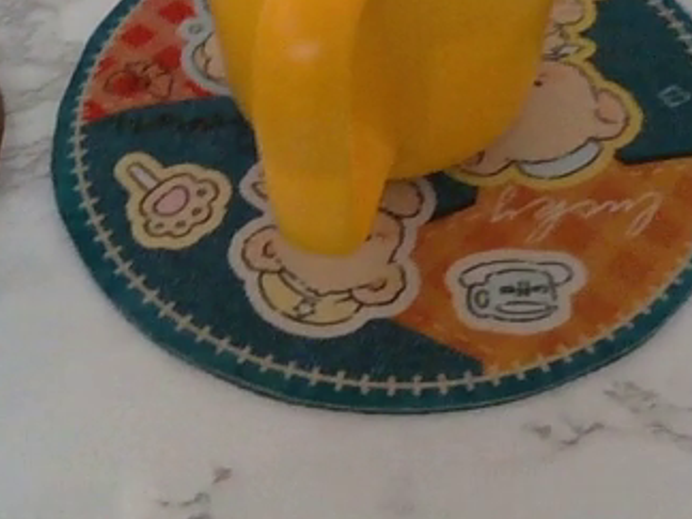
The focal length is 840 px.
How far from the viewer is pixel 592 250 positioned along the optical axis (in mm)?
198

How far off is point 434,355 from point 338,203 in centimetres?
5.2

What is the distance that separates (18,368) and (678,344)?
14.7cm

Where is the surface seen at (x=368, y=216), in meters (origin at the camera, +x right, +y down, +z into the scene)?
(0.004, -0.009, 0.165)

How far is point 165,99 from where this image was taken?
228 mm

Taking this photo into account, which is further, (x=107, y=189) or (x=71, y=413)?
(x=107, y=189)

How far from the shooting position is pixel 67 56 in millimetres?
243

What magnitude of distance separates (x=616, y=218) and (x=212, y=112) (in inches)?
4.26

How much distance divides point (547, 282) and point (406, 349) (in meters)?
0.037

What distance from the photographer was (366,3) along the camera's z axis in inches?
5.17

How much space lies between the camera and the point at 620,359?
18.5 centimetres

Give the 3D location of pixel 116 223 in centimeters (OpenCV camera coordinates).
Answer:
(-5.6, -0.9, 20.7)

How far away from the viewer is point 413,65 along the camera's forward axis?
0.532 feet

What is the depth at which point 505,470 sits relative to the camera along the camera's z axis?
173mm

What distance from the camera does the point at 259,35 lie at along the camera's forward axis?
0.126m

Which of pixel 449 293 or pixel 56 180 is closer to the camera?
pixel 449 293

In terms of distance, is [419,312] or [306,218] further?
[419,312]

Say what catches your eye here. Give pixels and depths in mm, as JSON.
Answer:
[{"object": "round blue-and-orange cartoon coaster", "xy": [584, 227], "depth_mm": 201}]
